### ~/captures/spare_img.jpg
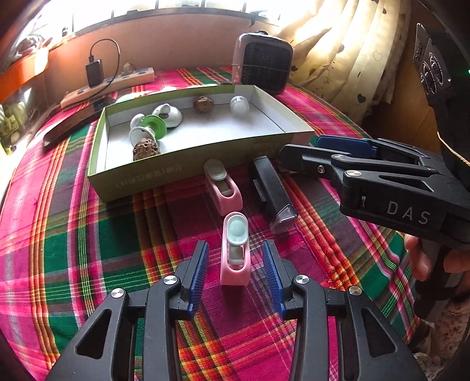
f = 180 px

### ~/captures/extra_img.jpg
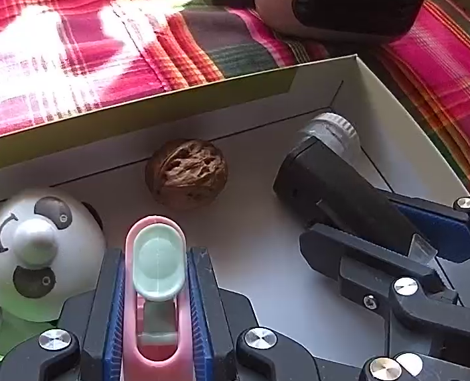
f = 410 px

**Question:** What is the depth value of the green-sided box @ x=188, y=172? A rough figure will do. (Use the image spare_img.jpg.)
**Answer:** The green-sided box @ x=188, y=172 sits about 16 centimetres away.

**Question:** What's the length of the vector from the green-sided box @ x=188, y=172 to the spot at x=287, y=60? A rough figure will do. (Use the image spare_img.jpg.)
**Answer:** They're about 31 centimetres apart.

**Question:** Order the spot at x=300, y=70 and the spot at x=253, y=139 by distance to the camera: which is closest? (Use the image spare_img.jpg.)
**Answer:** Should be the spot at x=253, y=139.

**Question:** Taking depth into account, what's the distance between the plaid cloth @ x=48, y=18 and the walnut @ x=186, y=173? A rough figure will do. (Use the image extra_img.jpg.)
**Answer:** roughly 14 centimetres

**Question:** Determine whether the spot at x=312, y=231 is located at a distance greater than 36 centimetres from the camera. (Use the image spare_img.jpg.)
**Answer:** Nope

